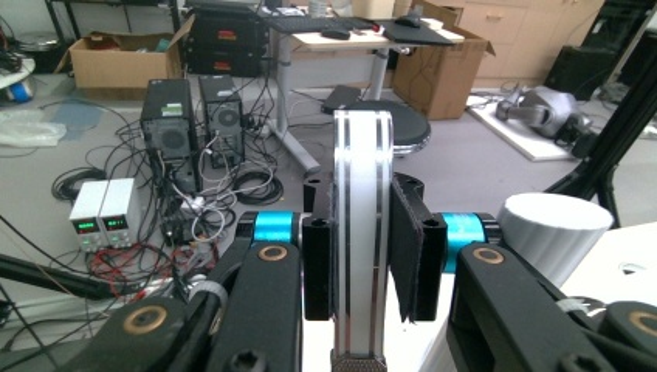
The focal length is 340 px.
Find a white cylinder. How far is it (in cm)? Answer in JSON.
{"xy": [553, 225], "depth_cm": 7.1}
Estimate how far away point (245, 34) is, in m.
2.397
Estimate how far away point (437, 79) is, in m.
2.123
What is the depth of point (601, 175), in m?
1.293
